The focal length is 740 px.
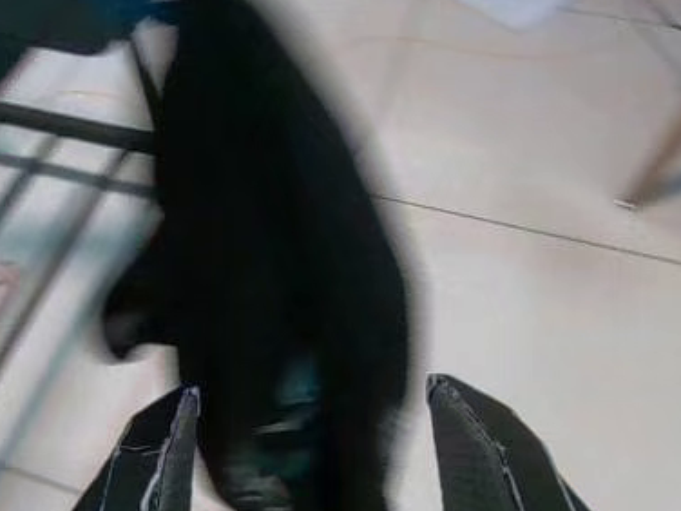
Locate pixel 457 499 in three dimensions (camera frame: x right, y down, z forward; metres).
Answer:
(0.016, 0.033, 0.100)

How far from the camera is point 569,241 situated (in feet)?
3.314

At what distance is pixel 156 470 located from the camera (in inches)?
3.28

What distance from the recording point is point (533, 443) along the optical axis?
0.093 meters

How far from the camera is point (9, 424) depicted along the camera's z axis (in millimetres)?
809

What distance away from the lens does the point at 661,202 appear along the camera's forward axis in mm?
1056

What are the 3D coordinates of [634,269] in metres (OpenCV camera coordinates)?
(0.376, 0.019, 0.992)

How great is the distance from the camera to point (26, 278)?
947mm

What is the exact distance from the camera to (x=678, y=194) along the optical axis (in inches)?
42.08

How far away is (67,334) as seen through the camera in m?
0.886

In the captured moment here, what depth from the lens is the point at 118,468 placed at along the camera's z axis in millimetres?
84
